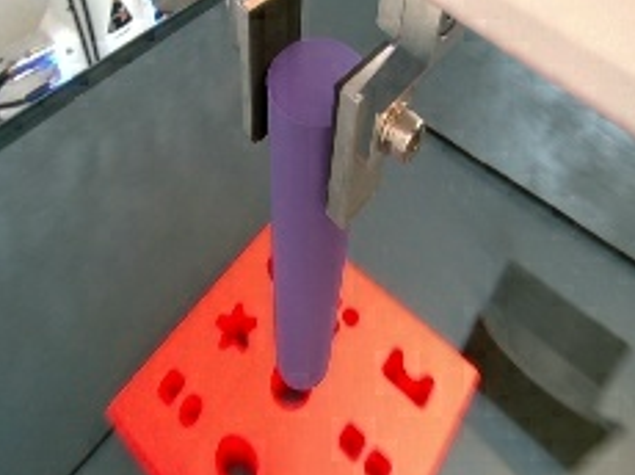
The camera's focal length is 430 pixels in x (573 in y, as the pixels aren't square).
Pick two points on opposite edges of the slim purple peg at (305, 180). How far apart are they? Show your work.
Real size ≈ 14.6 cm
Opposite edges: (294, 388), (314, 40)
Apparent size = sqrt((314 - 294)^2 + (388 - 40)^2) = 349 px
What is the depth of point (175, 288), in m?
0.438
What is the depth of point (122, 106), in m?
0.414
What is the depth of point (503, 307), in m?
0.458
